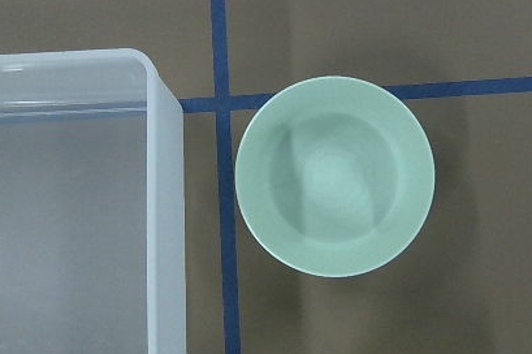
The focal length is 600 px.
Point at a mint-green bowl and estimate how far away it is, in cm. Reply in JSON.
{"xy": [334, 165], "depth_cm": 40.4}
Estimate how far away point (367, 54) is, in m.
0.415
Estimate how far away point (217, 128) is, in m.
0.410
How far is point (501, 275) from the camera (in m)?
0.398
